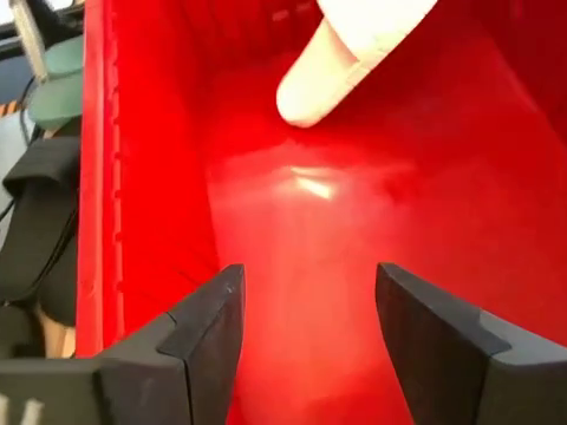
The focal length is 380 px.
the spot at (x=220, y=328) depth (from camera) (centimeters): 7.5
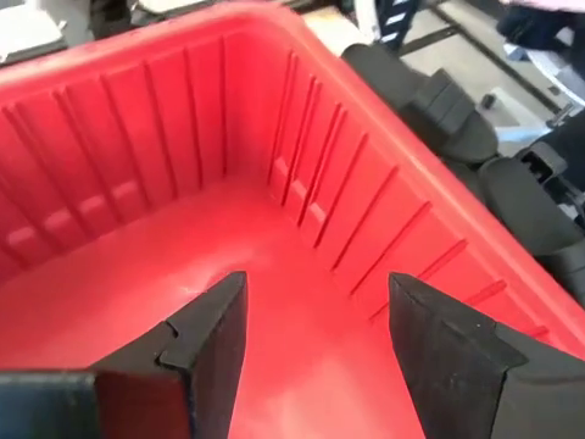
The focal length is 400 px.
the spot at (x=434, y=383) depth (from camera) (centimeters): 8.0
